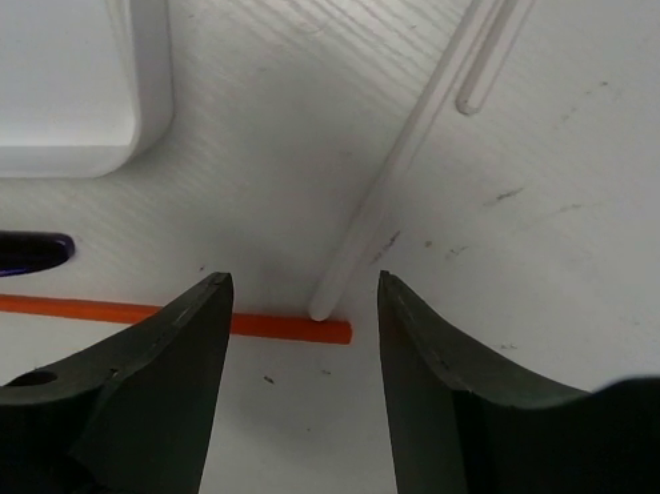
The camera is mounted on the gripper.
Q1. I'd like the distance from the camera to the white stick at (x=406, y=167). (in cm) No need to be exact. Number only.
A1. 17

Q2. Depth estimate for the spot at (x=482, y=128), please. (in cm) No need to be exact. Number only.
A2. 17

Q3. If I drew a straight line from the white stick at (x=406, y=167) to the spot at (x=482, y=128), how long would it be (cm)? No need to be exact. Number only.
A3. 3

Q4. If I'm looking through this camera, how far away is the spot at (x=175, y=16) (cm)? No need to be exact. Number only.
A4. 15

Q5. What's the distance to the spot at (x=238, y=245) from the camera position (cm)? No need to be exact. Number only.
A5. 18

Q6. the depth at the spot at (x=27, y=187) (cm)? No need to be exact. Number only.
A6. 17

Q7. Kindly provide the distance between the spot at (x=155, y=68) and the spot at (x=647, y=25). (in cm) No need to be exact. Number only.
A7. 15

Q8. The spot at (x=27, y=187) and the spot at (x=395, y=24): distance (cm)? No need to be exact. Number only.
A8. 13

